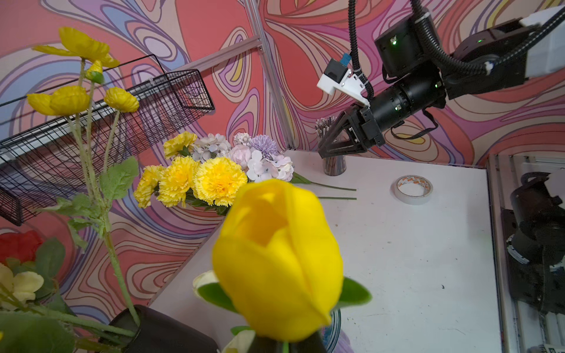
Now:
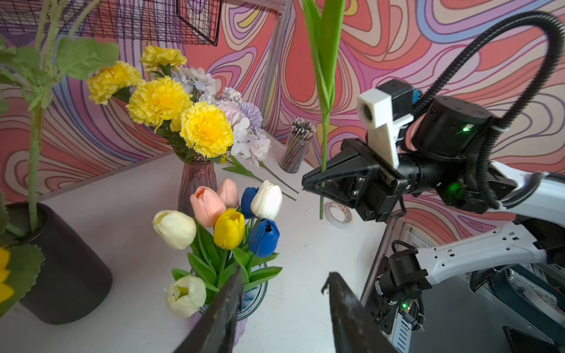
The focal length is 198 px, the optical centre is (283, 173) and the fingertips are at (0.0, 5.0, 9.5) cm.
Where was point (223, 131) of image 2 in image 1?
[232, 175]
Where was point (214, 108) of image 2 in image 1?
[219, 159]
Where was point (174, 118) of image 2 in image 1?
[191, 187]
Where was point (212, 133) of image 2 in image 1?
[224, 181]
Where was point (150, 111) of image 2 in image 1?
[172, 192]
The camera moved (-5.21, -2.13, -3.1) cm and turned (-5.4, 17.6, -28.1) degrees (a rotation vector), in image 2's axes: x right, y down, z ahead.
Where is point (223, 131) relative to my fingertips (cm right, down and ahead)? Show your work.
Match in image 1: (232, 175)
Lens distortion: small
With the camera's turn undone = (232, 175) rotated by (5.4, -17.6, 28.1) degrees = (172, 112)
Disparity in x = 172 - 223 = -51 px
Pixels from centre = 172 - 283 = -111 px
Depth = (focal length * move right - pixels from centre * move ahead) / disparity = (198 * (-5.21) - (-111) * (-3.1)) / (-51) = (-1031.58 - 344.1) / (-51) = -1375.68 / (-51) = 27.0 cm
Right of the camera ≈ -8.3 cm
Down from the camera ≈ -5.3 cm
Offset = (right, down, depth) - fingertips = (-8.3, -5.3, 27.0) - (0.0, 5.0, 9.5) = (-8.3, -10.3, 17.5) cm
Would the fingertips close on that exact spot? no
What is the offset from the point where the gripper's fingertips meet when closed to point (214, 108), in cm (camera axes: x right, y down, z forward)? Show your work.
Match in image 1: (219, 159)
Lens distortion: small
With the camera's turn undone = (219, 159) rotated by (5.4, -17.6, 28.1) degrees = (165, 87)
Disparity in x = 165 - 214 = -49 px
Pixels from centre = 165 - 283 = -118 px
Depth = (focal length * move right - pixels from centre * move ahead) / disparity = (198 * (-5.21) - (-118) * (-3.1)) / (-49) = (-1031.58 - 365.8) / (-49) = -1397.38 / (-49) = 28.5 cm
Right of the camera ≈ -10.0 cm
Down from the camera ≈ -8.8 cm
Offset = (right, down, depth) - fingertips = (-10.0, -8.8, 28.5) - (0.0, 5.0, 9.5) = (-10.0, -13.8, 19.0) cm
Would the fingertips close on that exact spot? no
